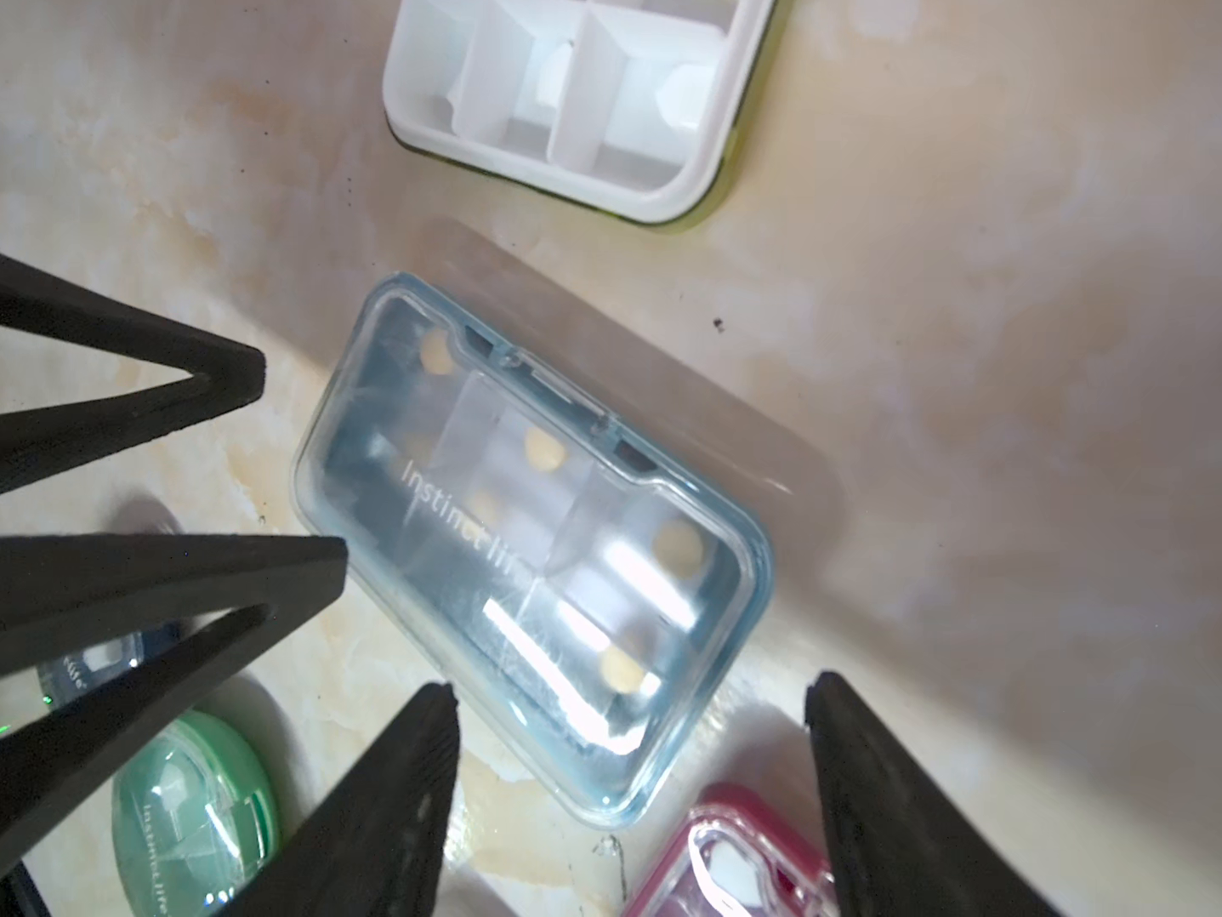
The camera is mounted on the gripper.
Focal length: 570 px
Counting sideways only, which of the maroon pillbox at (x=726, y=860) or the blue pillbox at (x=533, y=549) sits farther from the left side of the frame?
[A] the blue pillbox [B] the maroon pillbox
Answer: [B] the maroon pillbox
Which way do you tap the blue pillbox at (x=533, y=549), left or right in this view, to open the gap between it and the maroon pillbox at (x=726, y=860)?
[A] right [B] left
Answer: [B] left
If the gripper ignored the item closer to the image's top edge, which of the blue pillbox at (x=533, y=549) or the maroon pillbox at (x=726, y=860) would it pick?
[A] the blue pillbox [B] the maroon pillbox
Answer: [B] the maroon pillbox
